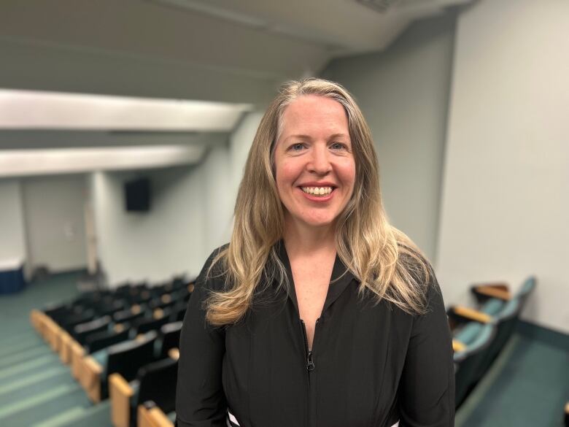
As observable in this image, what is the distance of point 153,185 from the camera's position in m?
9.25

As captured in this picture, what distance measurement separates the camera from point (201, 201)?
778 cm

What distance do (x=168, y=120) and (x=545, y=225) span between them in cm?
500

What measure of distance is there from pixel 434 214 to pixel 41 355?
563cm

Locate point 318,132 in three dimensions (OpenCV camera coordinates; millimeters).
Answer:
(77, -185, 837)

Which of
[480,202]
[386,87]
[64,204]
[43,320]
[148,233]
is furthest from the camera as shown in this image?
[64,204]

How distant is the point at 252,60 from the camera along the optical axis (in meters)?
4.19

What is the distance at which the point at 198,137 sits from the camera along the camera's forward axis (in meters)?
6.49

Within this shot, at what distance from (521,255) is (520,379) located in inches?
49.3

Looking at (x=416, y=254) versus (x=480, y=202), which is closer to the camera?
(x=416, y=254)

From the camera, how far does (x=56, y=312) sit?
6.76 meters

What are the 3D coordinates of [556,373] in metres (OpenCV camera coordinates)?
(2.09, 1.23, 2.82)

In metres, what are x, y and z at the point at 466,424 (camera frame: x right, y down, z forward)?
(1.09, 1.27, 2.21)

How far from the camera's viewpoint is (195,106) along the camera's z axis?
5.83m

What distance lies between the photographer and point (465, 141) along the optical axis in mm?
3781

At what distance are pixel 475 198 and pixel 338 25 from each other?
2228 millimetres

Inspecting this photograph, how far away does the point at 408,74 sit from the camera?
171 inches

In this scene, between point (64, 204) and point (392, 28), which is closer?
point (392, 28)

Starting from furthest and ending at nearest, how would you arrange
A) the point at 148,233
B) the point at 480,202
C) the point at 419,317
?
the point at 148,233 → the point at 480,202 → the point at 419,317

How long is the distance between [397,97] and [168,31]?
8.81ft

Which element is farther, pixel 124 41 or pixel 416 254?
pixel 124 41

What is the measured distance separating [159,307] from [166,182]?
404 cm

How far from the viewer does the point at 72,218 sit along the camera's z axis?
12.4 m
